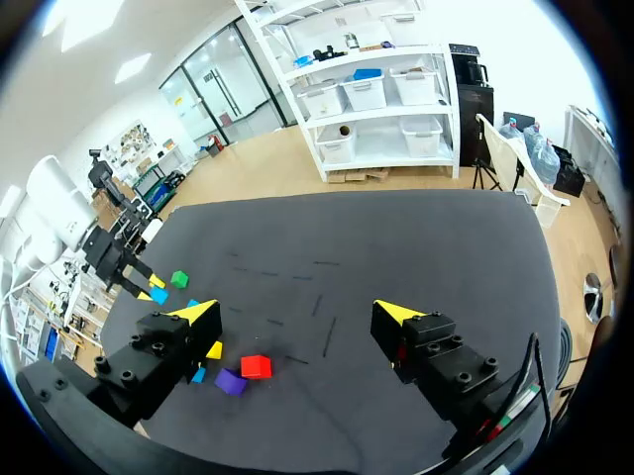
1. I need to know which is nearer the camera, the purple cube near (230, 380) or point (420, 153).
the purple cube near (230, 380)
2. Is point (445, 301) more distant from the camera than 5.7 in? Write 1 for yes and 0 for no.
1
3. The red cube near (256, 367) is it farther from camera than point (351, 189)? Write 1 for yes and 0 for no.
0
4. What is the distance between the camera and point (424, 156) (inches)? Roughly is fine.
about 52 in
5. Quick one: point (331, 289) or point (416, 345), which is farther out from the camera?
point (331, 289)
6. Calculate the distance from the purple cube near (230, 380) to point (420, 153). (in inches) Roughly is fine.
about 65 in
7. So is point (300, 187) further from the camera than 100 in, would you say? Write 1 for yes and 0 for no.
0
